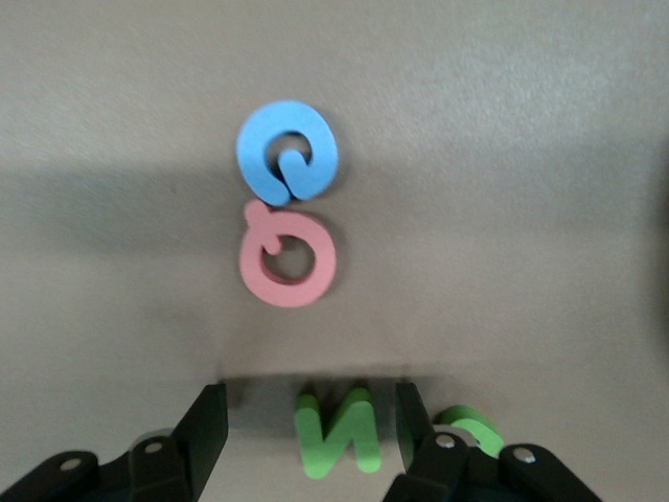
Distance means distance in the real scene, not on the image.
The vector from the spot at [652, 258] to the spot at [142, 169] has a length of 181 millimetres.
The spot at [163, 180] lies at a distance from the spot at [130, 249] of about 28 millimetres.
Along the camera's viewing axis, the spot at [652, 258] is 143 millimetres out.
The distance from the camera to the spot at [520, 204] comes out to 139 millimetres.
